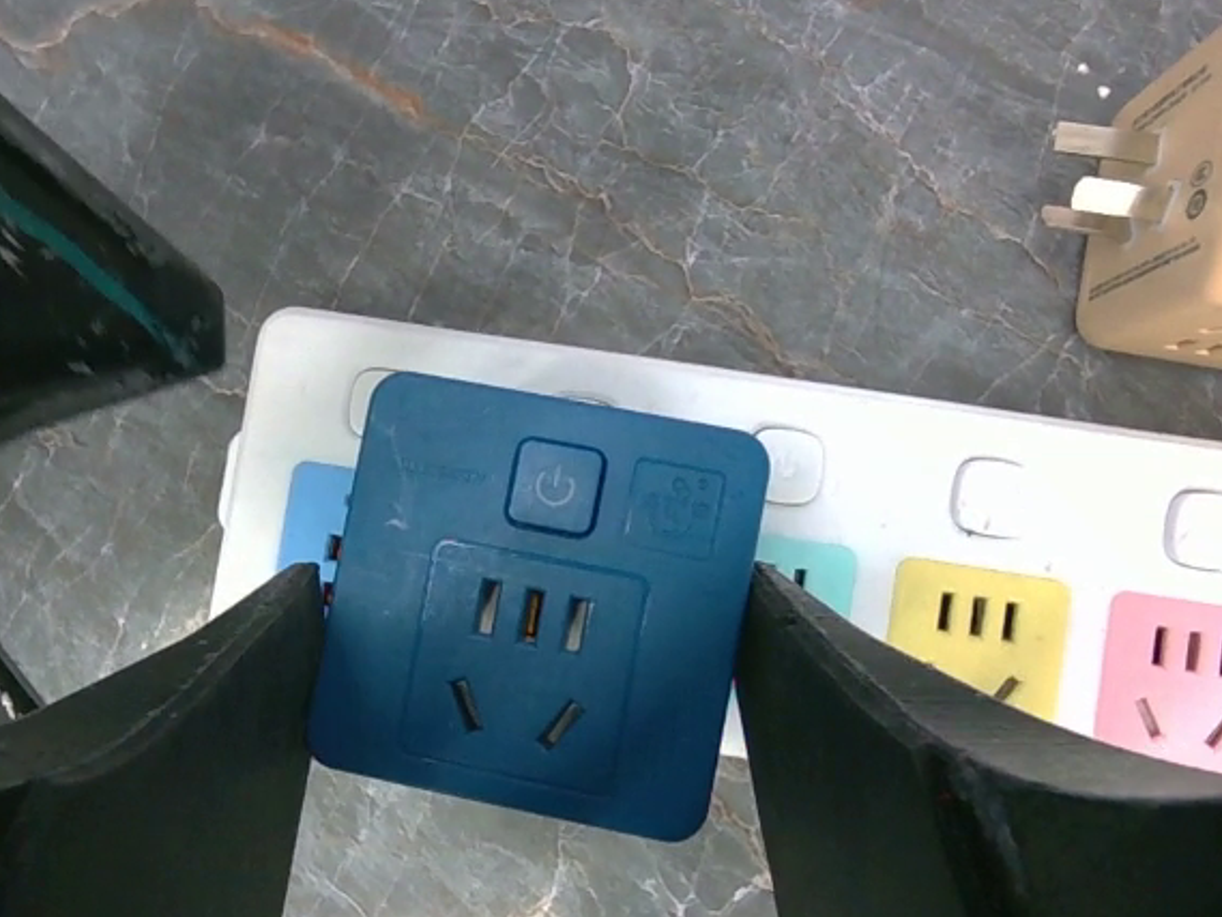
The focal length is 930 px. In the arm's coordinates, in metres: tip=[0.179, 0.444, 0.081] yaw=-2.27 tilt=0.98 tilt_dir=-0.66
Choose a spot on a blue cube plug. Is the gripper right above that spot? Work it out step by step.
Blue cube plug: pixel (553, 516)
Going straight down, the gripper lands at: (528, 582)
Gap right in the picture: about 0.005 m
Gap up in the picture: about 0.009 m
Picture right, in the arm's axes = (cos(yaw), sin(yaw)) = (cos(-2.27), sin(-2.27)) = (-0.644, -0.765)
Picture up, in the arm's axes = (-sin(yaw), cos(yaw)) = (0.765, -0.644)
Move = gap right * picture right + gap up * picture up = 0.005 * (-0.644, -0.765) + 0.009 * (0.765, -0.644) = (0.004, -0.010) m
Target = tip + move = (0.179, 0.444) + (0.004, -0.010) = (0.183, 0.434) m
Length of the move = sqrt(0.004^2 + (-0.010)^2) = 0.011 m
Lined up (within 0.02 m)? 0.011 < 0.02, so yes
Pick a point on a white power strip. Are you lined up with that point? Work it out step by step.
White power strip: pixel (1122, 512)
Going straight down, the gripper lands at: (528, 582)
Gap right in the picture: about 0.115 m
Gap up in the picture: about 0.012 m
Picture right, in the arm's axes = (cos(yaw), sin(yaw)) = (cos(-2.27), sin(-2.27)) = (-0.644, -0.765)
Picture up, in the arm's axes = (-sin(yaw), cos(yaw)) = (0.765, -0.644)
Move = gap right * picture right + gap up * picture up = 0.115 * (-0.644, -0.765) + 0.012 * (0.765, -0.644) = (-0.065, -0.096) m
Target = tip + move = (0.179, 0.444) + (-0.065, -0.096) = (0.114, 0.348) m
Length of the move = sqrt((-0.065)^2 + (-0.096)^2) = 0.116 m
Lined up (within 0.02 m)? 0.116 >= 0.02, so no
